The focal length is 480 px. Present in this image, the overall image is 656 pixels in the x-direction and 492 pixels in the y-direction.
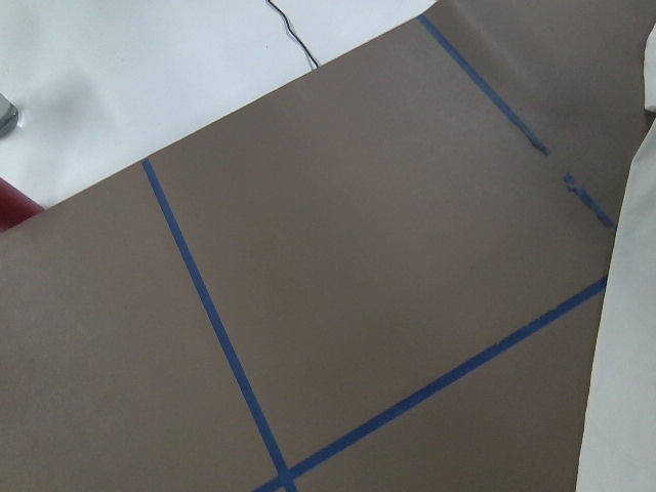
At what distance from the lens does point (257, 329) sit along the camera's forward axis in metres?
0.51

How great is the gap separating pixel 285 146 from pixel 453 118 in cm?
21.1

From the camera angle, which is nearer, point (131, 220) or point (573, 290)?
point (573, 290)

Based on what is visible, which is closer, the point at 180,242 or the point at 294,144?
the point at 180,242

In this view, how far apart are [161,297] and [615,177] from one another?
1.718 ft

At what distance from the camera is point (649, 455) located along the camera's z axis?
41.5cm

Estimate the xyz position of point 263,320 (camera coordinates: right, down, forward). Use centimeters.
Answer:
(-6.9, 7.7, 51.0)

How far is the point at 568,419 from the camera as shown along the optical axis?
435 millimetres

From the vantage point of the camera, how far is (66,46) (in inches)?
31.27

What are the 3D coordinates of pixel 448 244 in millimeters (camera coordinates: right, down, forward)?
(131, -5, 520)

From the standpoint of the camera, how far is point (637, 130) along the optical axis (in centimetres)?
54.9

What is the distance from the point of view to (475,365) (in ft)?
1.52

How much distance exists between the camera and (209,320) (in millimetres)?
517

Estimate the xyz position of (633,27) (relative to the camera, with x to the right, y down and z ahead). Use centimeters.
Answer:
(39.6, -28.8, 61.4)

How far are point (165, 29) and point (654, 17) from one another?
716 mm

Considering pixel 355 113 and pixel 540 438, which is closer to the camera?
pixel 540 438

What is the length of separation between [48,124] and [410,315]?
0.63 meters

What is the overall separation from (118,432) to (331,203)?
13.01 inches

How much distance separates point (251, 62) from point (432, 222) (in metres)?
0.40

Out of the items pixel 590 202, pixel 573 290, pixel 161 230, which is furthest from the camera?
pixel 161 230

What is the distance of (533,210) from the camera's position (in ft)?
1.72

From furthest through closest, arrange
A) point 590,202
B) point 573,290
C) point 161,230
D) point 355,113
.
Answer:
1. point 355,113
2. point 161,230
3. point 590,202
4. point 573,290

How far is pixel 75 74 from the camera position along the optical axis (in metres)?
0.77
